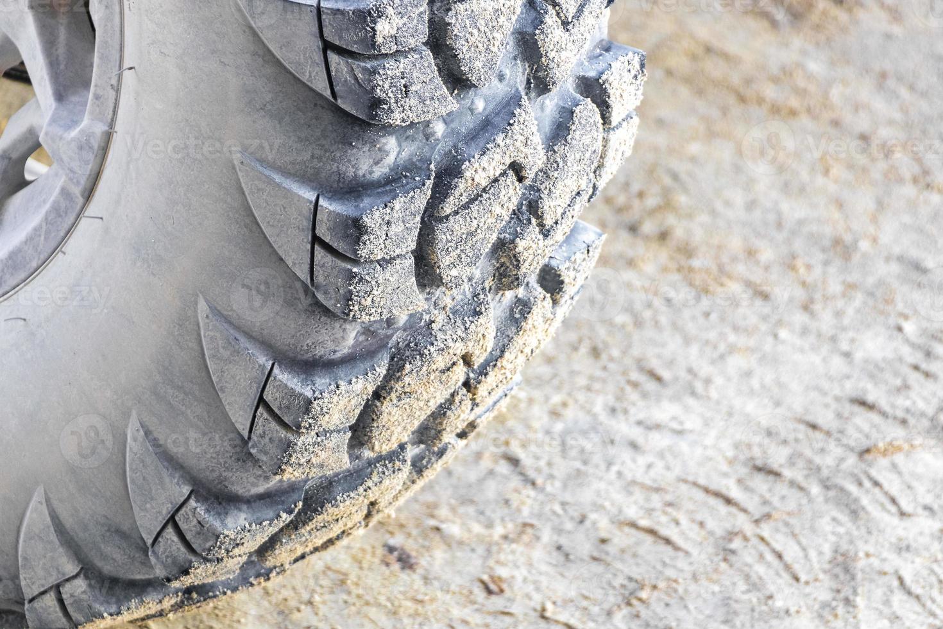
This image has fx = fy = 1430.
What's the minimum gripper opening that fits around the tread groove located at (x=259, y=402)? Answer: Approximately 0.007 meters.
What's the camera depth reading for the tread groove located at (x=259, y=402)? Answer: The depth is 0.955 meters.
